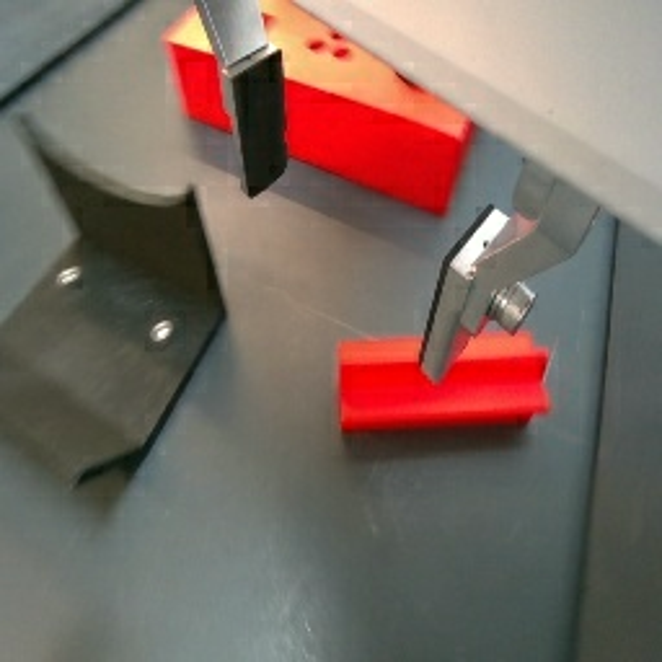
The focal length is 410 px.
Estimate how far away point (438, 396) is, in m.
0.199
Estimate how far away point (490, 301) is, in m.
0.106
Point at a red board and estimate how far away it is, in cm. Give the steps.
Position in the image: (497, 381)
Edge pixels: (341, 387), (542, 376)
Size in pixels = √((542 - 341)² + (387 - 376)²) = 201 px
Actual size ≈ 10.0 cm
Depth = focal length × actual size / size in pixels = 410 × 10.0 / 201 = 20.4 cm
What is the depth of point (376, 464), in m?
0.206
